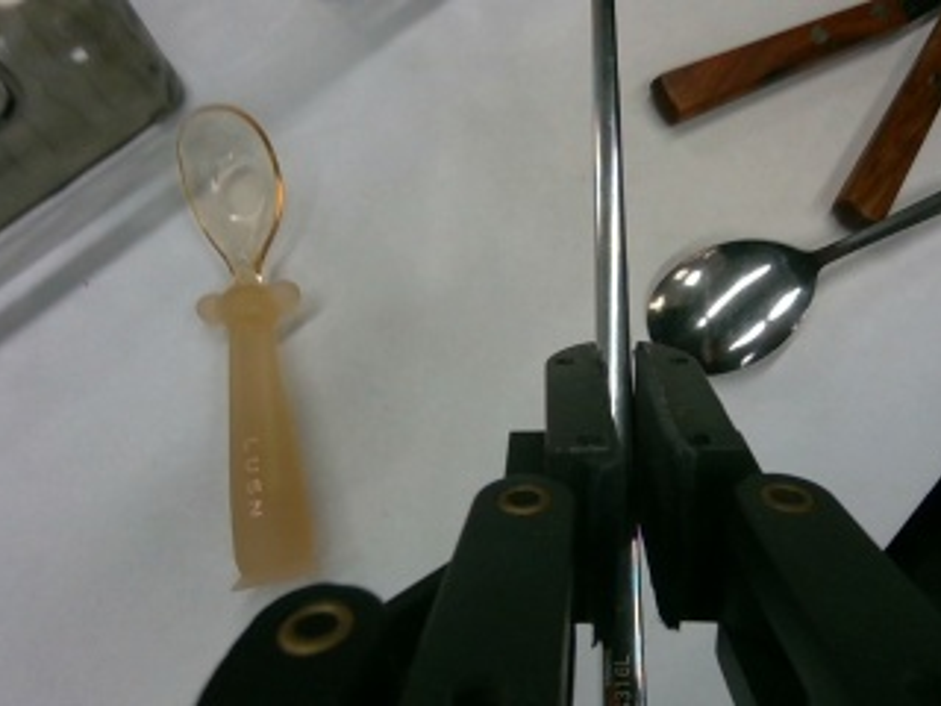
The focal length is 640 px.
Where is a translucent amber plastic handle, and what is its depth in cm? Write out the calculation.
Location: (272, 519)
Edge pixels: (247, 280), (266, 579)
Size in the image = sqrt((266 - 247)^2 + (579 - 280)^2) = 300 px
Real size ≈ 7.8 cm
Depth = focal length * real size / size in the image = 640 * 7.8 / 300 = 16.6 cm
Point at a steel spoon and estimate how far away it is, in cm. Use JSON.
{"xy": [730, 301], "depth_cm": 18.7}
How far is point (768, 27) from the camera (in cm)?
22.4
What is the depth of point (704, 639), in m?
0.176
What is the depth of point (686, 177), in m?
0.206
